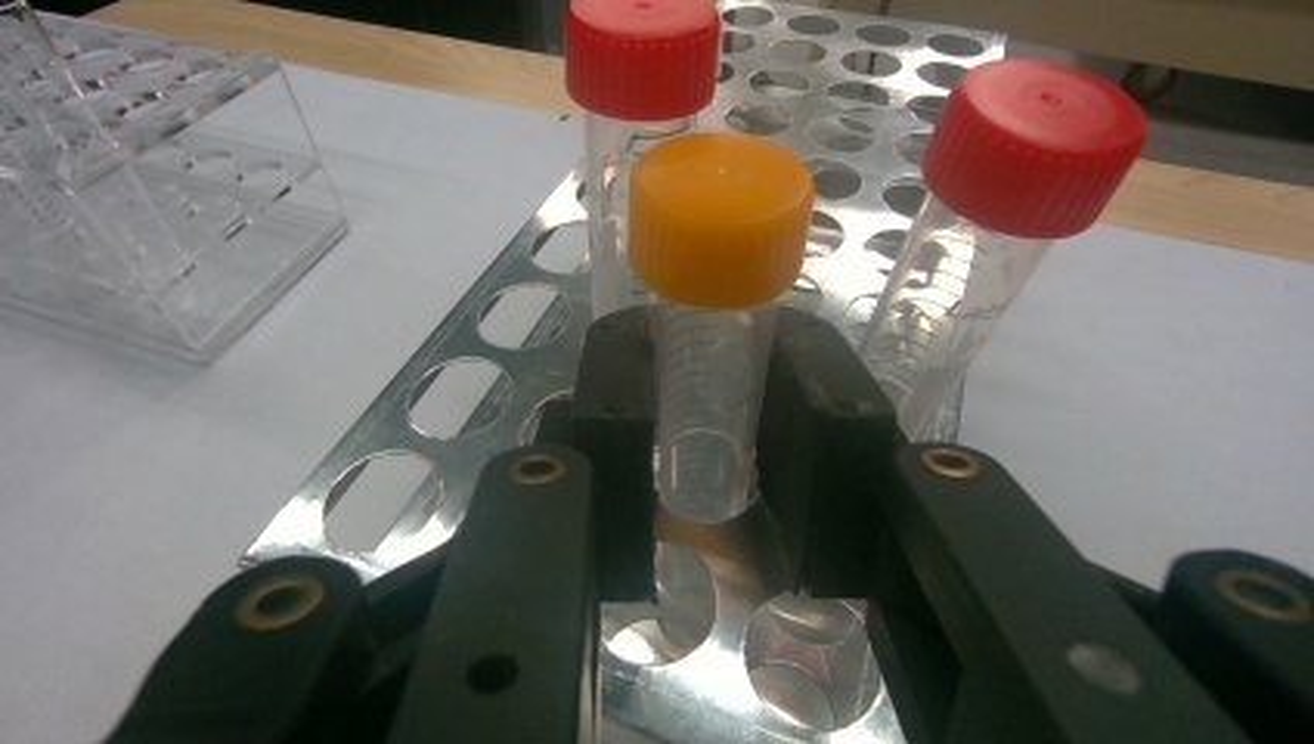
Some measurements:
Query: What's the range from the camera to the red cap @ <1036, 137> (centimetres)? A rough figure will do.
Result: Looks like 7 cm.
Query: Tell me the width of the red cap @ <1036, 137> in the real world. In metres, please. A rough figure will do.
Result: It's about 0.02 m across.
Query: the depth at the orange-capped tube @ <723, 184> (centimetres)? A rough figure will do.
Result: Depth: 6 cm.
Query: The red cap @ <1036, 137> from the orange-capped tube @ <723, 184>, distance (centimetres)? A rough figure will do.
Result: approx 3 cm
